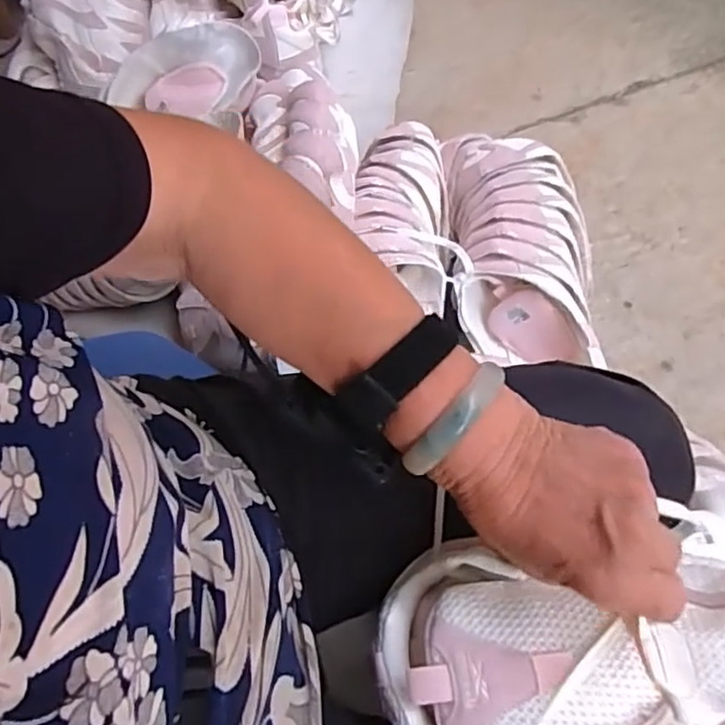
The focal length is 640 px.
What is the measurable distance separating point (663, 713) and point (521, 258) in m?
0.525

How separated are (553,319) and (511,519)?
1.731ft

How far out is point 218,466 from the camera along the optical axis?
1.185 ft

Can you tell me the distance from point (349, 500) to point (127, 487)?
7.15 inches

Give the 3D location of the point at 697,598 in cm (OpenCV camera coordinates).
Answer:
(17.3, 12.0, 38.1)

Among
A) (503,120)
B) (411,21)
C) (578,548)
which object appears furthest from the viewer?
(411,21)

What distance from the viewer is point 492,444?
0.311m

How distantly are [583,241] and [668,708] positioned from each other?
0.585m

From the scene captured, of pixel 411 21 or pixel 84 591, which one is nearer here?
pixel 84 591

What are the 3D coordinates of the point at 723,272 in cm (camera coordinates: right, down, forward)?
(50.5, -13.5, 95.7)

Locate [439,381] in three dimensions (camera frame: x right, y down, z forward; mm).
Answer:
(34, 7, 303)

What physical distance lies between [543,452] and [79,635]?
209mm

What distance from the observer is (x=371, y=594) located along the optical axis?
0.447 m

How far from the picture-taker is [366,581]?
1.439 feet

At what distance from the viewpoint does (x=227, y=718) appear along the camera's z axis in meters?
0.293

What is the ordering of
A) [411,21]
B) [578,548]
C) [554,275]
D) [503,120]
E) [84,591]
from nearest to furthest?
[84,591], [578,548], [554,275], [503,120], [411,21]

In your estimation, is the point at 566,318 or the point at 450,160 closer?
the point at 566,318

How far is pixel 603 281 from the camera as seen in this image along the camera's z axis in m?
0.932

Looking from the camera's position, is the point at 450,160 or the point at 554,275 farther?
the point at 450,160

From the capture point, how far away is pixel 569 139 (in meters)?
1.049

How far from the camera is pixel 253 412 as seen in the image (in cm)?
43.0

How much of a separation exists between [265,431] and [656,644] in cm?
23.0

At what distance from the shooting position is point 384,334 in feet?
0.981
